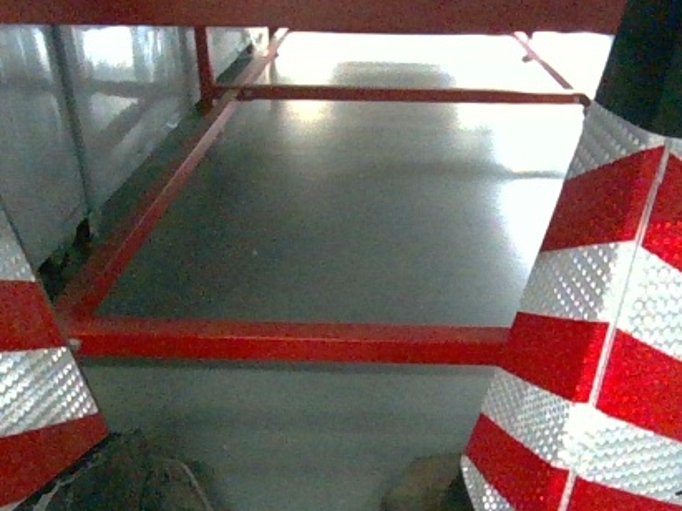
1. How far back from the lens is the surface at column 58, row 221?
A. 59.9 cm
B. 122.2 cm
B. 122.2 cm
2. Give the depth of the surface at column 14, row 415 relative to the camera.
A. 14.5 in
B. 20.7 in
B. 20.7 in
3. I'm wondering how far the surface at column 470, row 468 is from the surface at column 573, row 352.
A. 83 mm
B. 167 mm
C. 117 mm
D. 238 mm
D. 238 mm
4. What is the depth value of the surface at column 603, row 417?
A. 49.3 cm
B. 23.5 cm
A. 49.3 cm
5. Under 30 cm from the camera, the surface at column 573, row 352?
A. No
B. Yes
A. No
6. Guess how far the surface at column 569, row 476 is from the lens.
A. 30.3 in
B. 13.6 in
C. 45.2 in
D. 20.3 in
D. 20.3 in
